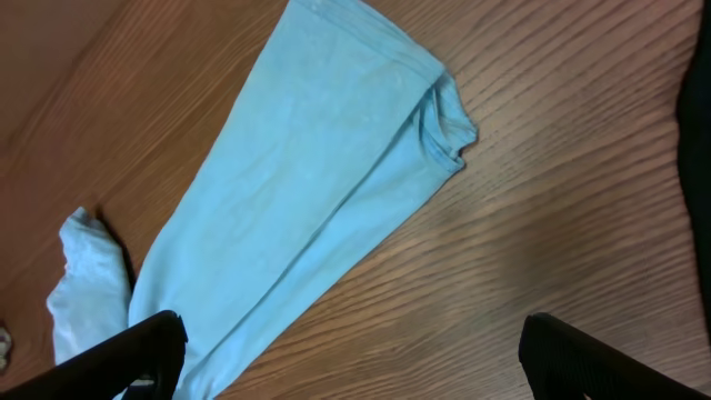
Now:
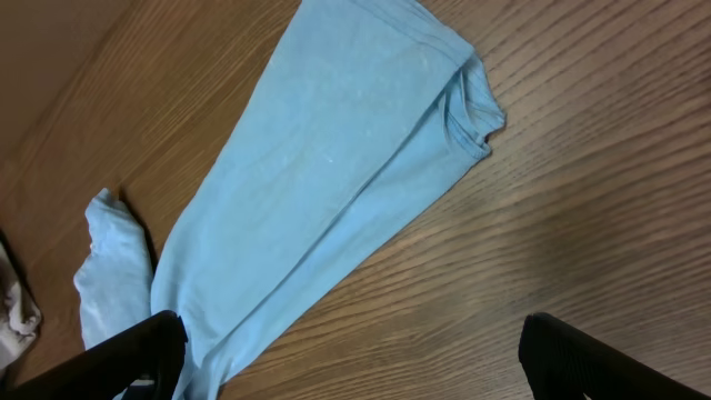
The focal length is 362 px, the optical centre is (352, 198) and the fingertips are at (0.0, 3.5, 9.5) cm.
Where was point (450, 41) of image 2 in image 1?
[422, 60]
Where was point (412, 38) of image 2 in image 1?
[386, 56]
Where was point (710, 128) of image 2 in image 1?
[665, 140]
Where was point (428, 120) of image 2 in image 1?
[403, 135]
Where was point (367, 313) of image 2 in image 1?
[348, 327]
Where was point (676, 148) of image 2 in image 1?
[636, 159]
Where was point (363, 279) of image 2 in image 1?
[344, 293]
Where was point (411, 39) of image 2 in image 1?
[385, 57]
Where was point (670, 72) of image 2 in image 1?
[627, 89]
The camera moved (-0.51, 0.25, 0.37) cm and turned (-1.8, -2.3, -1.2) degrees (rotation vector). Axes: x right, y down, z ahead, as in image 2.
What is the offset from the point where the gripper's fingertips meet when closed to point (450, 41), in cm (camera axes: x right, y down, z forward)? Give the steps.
Match in image 1: (422, 60)
Lens distortion: small
Without the rotation = (422, 60) rotated by (1.8, 2.3, 1.2) degrees = (441, 47)
Parallax in x = 441 - 450 = -9 px, too small to triangulate
Depth by eye ≈ 25.2 cm
Right of the camera = (x - centre x) * depth / focal length = (450 - 352) * 25.2 / 362 = 6.8 cm
Down from the camera = (y - centre y) * depth / focal length = (41 - 198) * 25.2 / 362 = -10.9 cm
Offset = (right, down, depth) - fingertips = (6.8, -10.9, 25.2) - (0.0, 3.5, 9.5) = (6.8, -14.4, 15.7) cm
Between the fingers? no
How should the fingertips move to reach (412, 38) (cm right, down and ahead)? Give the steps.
Match in image 1: (386, 56)
Lens distortion: small
Without the rotation = (386, 56) rotated by (1.8, 2.3, 1.2) degrees = (404, 43)
Parallax in x = 404 - 412 = -8 px, too small to triangulate
Depth by eye ≈ 27.2 cm
Right of the camera = (x - centre x) * depth / focal length = (412 - 352) * 27.2 / 362 = 4.5 cm
Down from the camera = (y - centre y) * depth / focal length = (38 - 198) * 27.2 / 362 = -12.0 cm
Offset = (right, down, depth) - fingertips = (4.5, -12.0, 27.2) - (0.0, 3.5, 9.5) = (4.5, -15.5, 17.7) cm
Between the fingers? no
